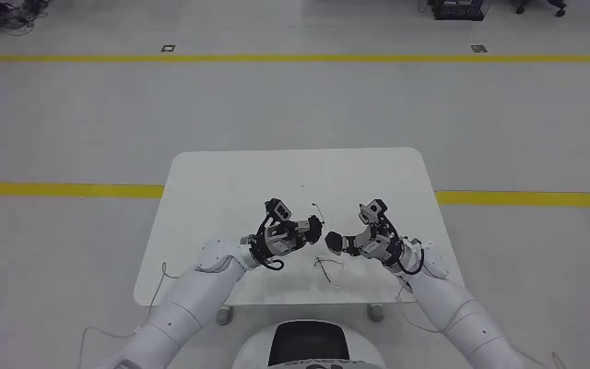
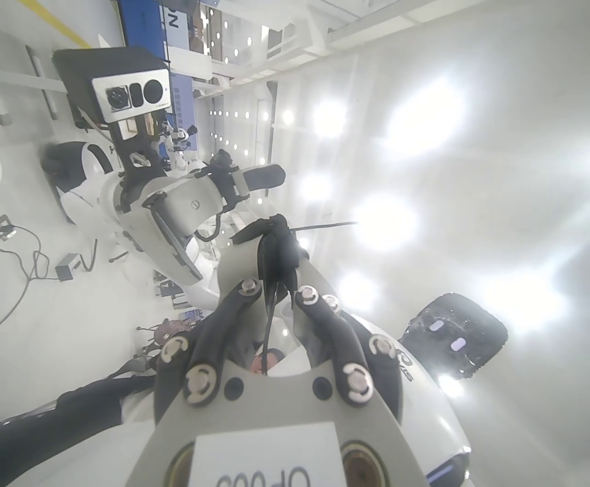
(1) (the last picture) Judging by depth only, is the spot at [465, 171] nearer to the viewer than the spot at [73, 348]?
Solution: No
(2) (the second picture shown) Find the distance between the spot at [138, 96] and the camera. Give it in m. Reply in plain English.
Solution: The depth is 0.16 m.
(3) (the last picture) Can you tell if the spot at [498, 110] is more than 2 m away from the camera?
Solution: Yes
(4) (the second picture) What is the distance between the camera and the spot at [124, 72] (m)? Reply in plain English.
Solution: 0.14 m.
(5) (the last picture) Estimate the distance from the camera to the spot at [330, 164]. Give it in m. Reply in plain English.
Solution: 4.55 m or so.
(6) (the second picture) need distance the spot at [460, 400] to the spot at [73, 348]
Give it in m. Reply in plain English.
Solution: roughly 4.88 m
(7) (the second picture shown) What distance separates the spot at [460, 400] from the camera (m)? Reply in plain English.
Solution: Depth: 3.15 m.
